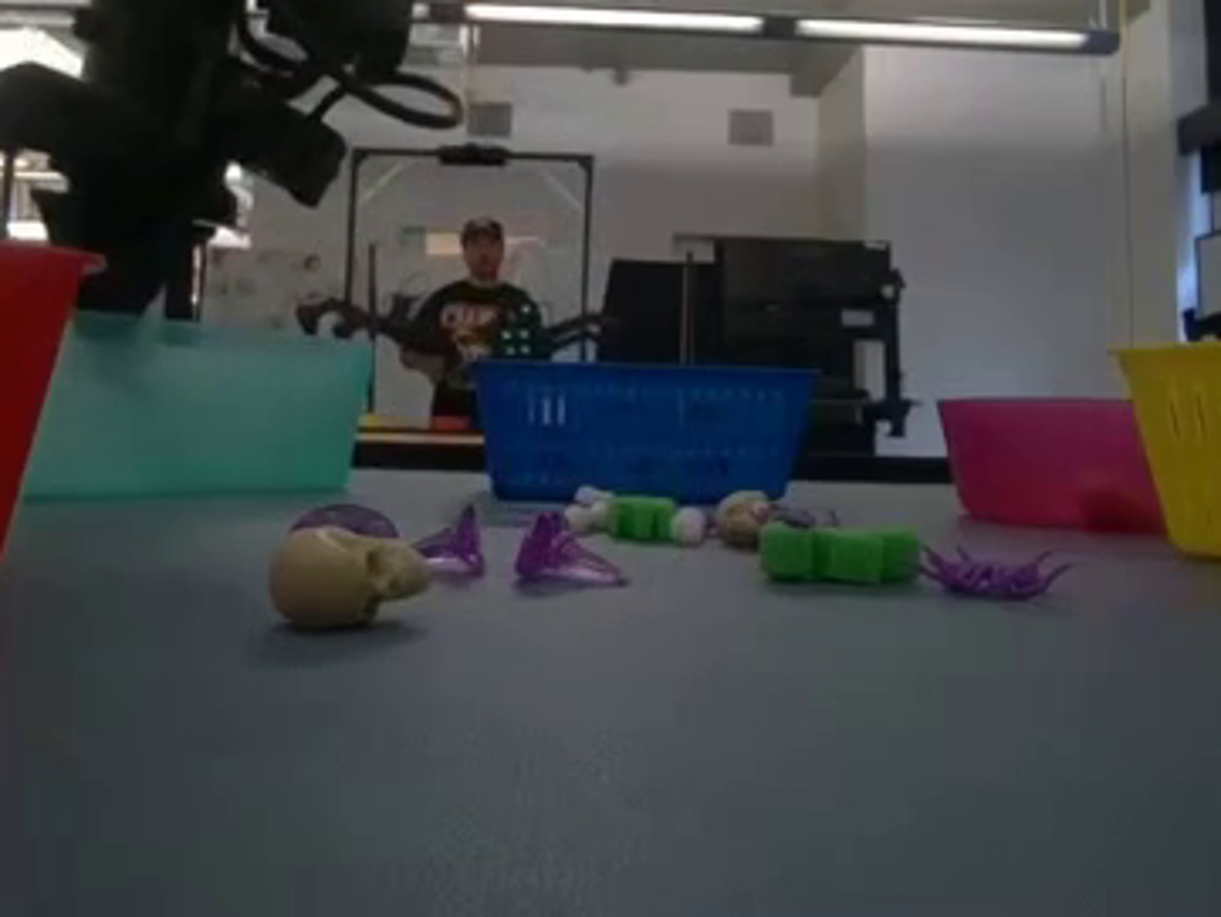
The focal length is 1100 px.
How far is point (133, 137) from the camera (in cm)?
38.4
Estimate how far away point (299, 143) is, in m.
0.460
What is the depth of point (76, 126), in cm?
38.2
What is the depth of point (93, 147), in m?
0.382
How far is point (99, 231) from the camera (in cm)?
45.2
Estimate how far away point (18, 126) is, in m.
0.379
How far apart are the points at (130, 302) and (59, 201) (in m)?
0.049
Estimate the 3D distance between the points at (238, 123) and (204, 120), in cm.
1.3
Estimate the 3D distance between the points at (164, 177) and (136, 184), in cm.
4.2
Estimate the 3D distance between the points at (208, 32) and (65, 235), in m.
0.101
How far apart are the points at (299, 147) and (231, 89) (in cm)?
3.7
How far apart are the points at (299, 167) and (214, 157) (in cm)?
5.4
